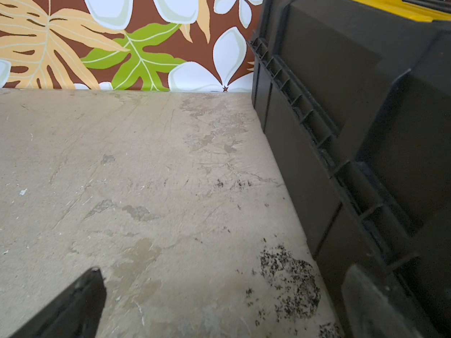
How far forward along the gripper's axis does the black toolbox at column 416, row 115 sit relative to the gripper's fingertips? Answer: 0.048 m forward.
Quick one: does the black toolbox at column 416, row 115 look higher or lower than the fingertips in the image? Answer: Higher.
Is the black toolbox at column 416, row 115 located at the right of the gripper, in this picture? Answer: Yes.
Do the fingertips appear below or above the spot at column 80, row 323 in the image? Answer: Above.
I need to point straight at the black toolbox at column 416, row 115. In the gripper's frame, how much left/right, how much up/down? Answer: 0.092 m right; 0.046 m up.
